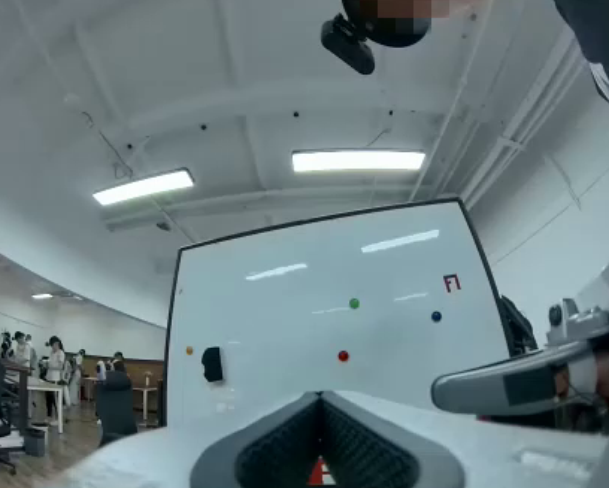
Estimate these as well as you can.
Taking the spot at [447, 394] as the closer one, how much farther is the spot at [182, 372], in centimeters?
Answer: 55 centimetres
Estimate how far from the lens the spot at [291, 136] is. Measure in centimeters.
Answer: 252 centimetres
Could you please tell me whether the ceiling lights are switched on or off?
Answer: Switched on
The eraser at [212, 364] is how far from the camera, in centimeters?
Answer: 63 centimetres
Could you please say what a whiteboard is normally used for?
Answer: Writing and drawing with erasable markers
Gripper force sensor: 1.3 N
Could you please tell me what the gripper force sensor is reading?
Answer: The gripper force sensor is reading 1.3 N.
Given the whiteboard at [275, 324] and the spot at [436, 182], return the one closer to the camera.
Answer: The whiteboard at [275, 324]
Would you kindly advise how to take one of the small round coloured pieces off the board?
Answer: Grip its edges and pull gently
